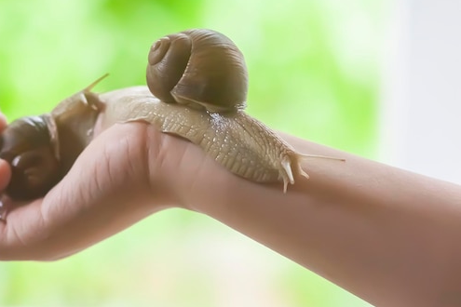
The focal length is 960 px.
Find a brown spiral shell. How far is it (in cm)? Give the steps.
Position in the image: (198, 71)
Edge pixels: (148, 56), (248, 85)
Size in pixels = √((248 − 148)² + (85 − 56)²) = 104 px
Real size ≈ 4.0 cm
Distance = focal length × real size / size in pixels = 960 × 4.0 / 104 = 36.9 cm
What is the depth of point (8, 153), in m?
0.414
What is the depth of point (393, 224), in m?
0.333
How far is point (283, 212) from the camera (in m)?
0.346
